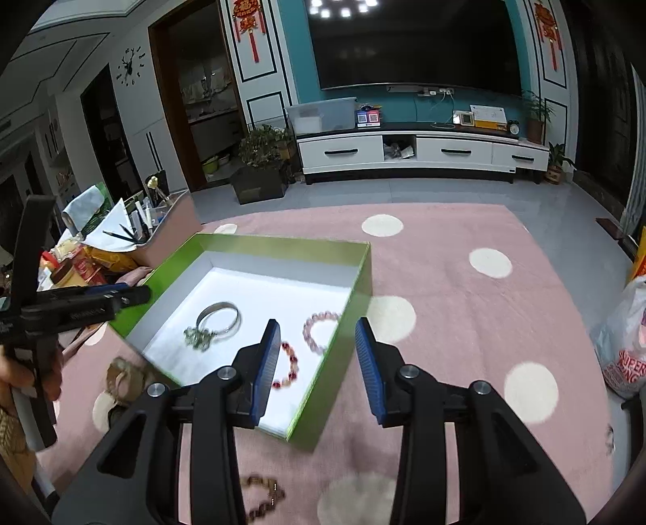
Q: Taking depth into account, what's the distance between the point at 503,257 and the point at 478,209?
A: about 14.6 centimetres
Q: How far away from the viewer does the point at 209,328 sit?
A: about 29.8 centimetres
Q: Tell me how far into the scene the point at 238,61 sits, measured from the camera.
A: about 151.1 centimetres
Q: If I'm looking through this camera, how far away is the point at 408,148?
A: about 161.2 centimetres
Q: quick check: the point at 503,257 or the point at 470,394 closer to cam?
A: the point at 470,394
